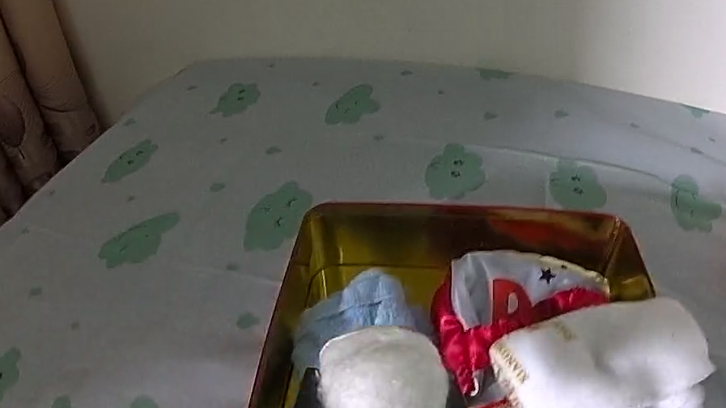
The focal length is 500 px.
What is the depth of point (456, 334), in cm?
21.2
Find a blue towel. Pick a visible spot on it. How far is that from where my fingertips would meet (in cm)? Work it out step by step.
Where the fingertips would meet: pixel (376, 379), depth ≈ 13.1 cm
Blue towel: pixel (371, 299), depth ≈ 22.7 cm
Forward = object depth − fingertip depth = 22.7 − 13.1 = 9.6 cm
Right of the fingertips ≈ -0.2 cm
Down from the fingertips ≈ -1.2 cm
Total distance = √(forward² + right² + down²) = √(9.6² + (-0.2)² + (-1.2)²) = 9.7 cm
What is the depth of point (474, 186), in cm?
35.2
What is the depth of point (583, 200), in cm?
33.3
